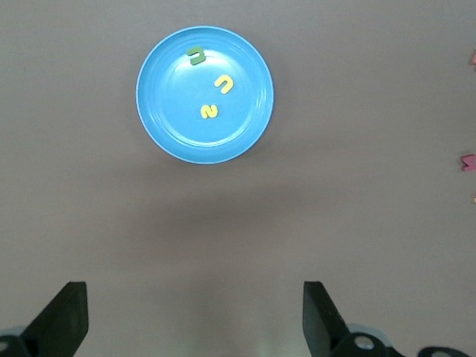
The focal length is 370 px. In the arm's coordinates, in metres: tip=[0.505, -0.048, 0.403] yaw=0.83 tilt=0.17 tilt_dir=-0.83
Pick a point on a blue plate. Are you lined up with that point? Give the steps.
Blue plate: pixel (204, 120)
Spot straight below the gripper: (216, 125)
Offset right in the picture ≈ -0.017 m
Offset up in the picture ≈ 0.007 m
Picture right, in the arm's axes = (cos(yaw), sin(yaw)) = (cos(0.83), sin(0.83)) = (0.675, 0.738)
Picture up, in the arm's axes = (-sin(yaw), cos(yaw)) = (-0.738, 0.675)
Move = offset right × picture right + offset up × picture up = -0.017 × (0.675, 0.738) + 0.007 × (-0.738, 0.675) = (-0.017, -0.008) m
Target = tip + move = (0.505, -0.048) + (-0.017, -0.008) = (0.488, -0.056) m
Distance to move = √((-0.017)² + (-0.008)²) = 0.019 m
Lined up (within 0.02 m)? 0.019 < 0.02, so yes
